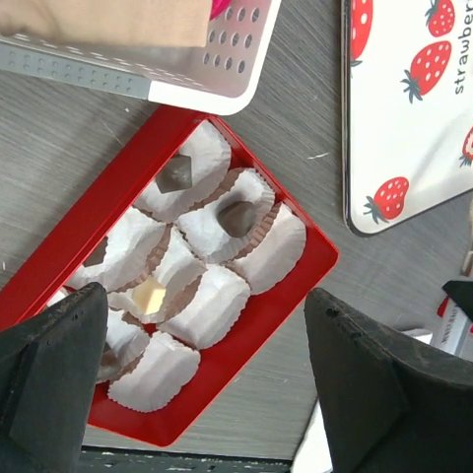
Q1. how much further does the gripper need to advance to be level with the red box seen at (81,222)
In meters, please.
A1. ~0.120 meters.

Q2. Does the red box seen at (81,222) lie on the left-hand or right-hand side of the gripper?
A2. Left.

